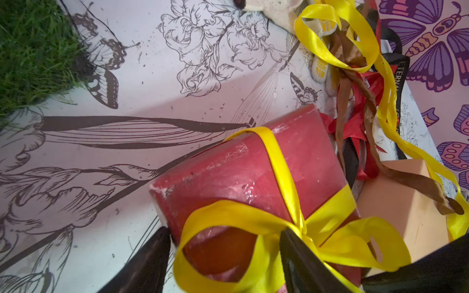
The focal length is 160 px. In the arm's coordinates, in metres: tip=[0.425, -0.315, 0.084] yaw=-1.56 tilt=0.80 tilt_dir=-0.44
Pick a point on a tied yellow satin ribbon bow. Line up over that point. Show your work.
Tied yellow satin ribbon bow: at (339, 246)
Going straight down, the gripper lands at: (226, 236)
Gap right in the picture ≈ 0.078 m
Gap up in the picture ≈ -0.011 m
Picture right, in the arm's axes = (cos(yaw), sin(yaw)) = (cos(-1.56), sin(-1.56)) = (0.011, -1.000)
Picture up, in the arm's axes = (-sin(yaw), cos(yaw)) = (1.000, 0.011)
Move = gap right · picture right + gap up · picture up = 0.078 · (0.011, -1.000) + (-0.011) · (1.000, 0.011) = (-0.010, -0.078) m
New position = tip + move = (0.425, -0.315) + (-0.010, -0.078) = (0.415, -0.393) m
Distance to move = √((-0.010)² + (-0.078)²) = 0.079 m
Lined up before moving (within 0.02 m)? 0.079 ≥ 0.02, so no
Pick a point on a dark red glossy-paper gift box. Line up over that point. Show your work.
Dark red glossy-paper gift box: at (230, 172)
Going straight down, the gripper lands at: (226, 236)
Gap right in the picture ≈ -0.001 m
Gap up in the picture ≈ 0.034 m
Picture right, in the arm's axes = (cos(yaw), sin(yaw)) = (cos(-1.56), sin(-1.56)) = (0.011, -1.000)
Picture up, in the arm's axes = (-sin(yaw), cos(yaw)) = (1.000, 0.011)
Move = gap right · picture right + gap up · picture up = -0.001 · (0.011, -1.000) + 0.034 · (1.000, 0.011) = (0.034, 0.001) m
New position = tip + move = (0.425, -0.315) + (0.034, 0.001) = (0.459, -0.314) m
Distance to move = √(0.034² + 0.001²) = 0.034 m
Lined up before moving (within 0.02 m)? 0.034 ≥ 0.02, so no
